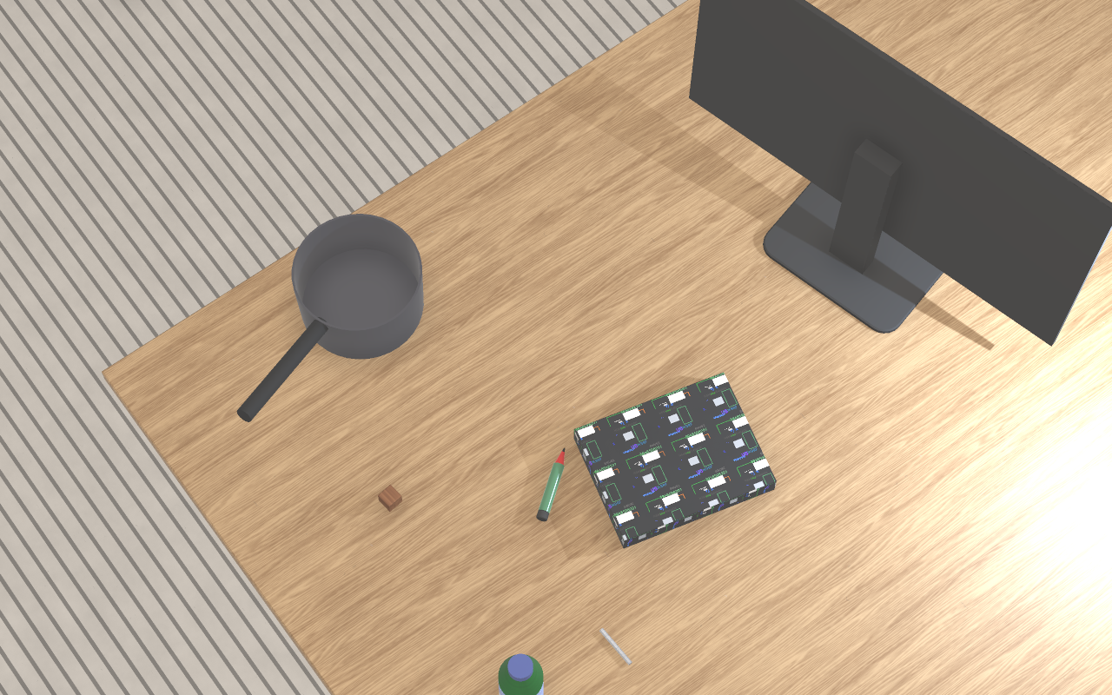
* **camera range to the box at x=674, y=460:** 9ft
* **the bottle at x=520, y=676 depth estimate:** 9ft
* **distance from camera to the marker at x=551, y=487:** 9ft
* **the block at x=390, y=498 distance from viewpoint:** 9ft
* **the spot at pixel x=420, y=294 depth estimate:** 10ft
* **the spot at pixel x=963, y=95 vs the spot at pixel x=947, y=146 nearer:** the spot at pixel x=947, y=146
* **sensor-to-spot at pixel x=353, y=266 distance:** 10ft
